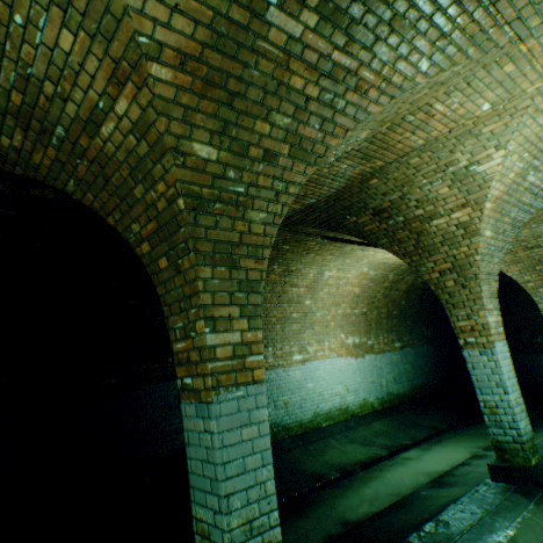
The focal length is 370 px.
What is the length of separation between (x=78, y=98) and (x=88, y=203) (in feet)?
3.37

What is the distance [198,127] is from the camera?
2.37 metres

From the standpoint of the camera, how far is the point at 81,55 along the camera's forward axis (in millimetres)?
2119

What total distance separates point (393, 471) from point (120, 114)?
28.3 ft

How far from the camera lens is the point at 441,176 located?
209 inches

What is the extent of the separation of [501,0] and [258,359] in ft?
10.2

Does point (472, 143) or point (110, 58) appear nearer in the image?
point (110, 58)

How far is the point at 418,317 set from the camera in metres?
14.8

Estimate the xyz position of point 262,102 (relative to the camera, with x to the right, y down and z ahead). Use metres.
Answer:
(-0.07, -1.20, 2.58)

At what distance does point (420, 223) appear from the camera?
19.8 ft

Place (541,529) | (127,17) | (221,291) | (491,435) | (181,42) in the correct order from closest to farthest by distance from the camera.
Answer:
1. (127,17)
2. (181,42)
3. (221,291)
4. (541,529)
5. (491,435)

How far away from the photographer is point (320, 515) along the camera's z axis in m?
6.40

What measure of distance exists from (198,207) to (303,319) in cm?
818

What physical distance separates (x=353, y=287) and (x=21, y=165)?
378 inches

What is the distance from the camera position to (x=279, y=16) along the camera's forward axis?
228cm

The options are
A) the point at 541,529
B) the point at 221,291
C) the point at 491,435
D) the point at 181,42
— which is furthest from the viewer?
the point at 491,435

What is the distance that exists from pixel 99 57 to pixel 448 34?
2656 millimetres

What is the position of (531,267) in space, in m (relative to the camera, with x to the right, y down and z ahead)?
(6.17, -0.14, 9.61)

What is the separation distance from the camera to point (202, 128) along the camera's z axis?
2390 mm

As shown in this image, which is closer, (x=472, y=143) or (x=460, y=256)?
(x=472, y=143)

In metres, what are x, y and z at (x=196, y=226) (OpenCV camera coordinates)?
(-0.53, -0.32, 2.54)

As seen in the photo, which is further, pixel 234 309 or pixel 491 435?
pixel 491 435

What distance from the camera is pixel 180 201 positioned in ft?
8.08
